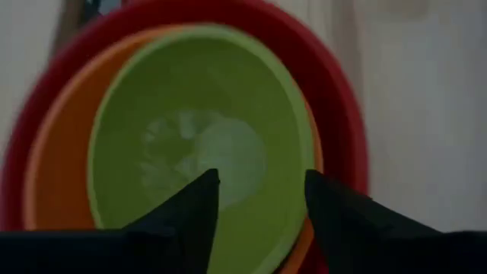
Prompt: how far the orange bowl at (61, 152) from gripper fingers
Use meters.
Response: 0.19 m

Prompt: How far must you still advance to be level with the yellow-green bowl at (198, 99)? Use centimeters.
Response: 13 cm

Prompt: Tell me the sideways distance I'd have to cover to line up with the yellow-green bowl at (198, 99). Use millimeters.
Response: left 55 mm

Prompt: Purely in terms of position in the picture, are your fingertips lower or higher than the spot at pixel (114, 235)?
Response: higher

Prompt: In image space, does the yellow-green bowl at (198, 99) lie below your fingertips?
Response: no

